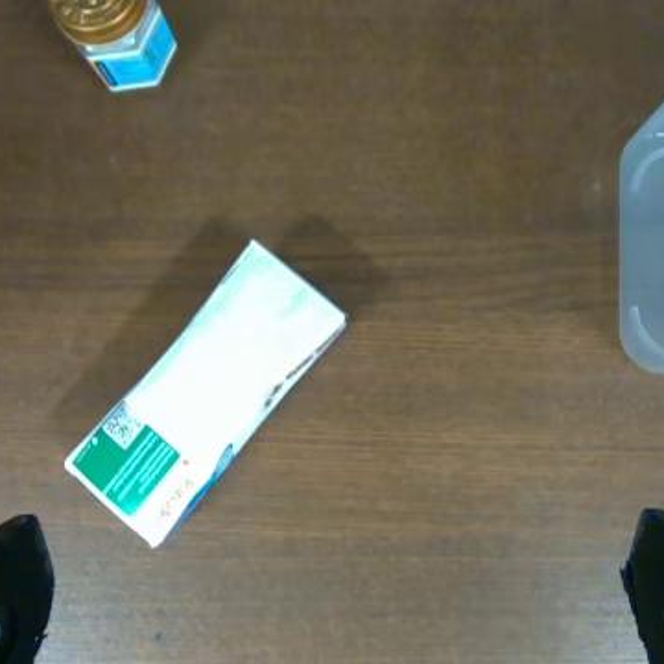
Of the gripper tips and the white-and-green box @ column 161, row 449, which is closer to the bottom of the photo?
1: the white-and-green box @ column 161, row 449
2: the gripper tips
2
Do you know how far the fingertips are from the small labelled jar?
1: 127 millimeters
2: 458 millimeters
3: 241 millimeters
3
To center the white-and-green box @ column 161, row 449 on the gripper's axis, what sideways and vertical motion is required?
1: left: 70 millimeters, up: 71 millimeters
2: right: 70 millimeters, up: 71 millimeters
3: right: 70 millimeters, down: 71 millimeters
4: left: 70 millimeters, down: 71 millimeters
4
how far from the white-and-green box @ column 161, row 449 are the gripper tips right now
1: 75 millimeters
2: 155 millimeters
2
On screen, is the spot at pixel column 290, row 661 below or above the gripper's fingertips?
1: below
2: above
1
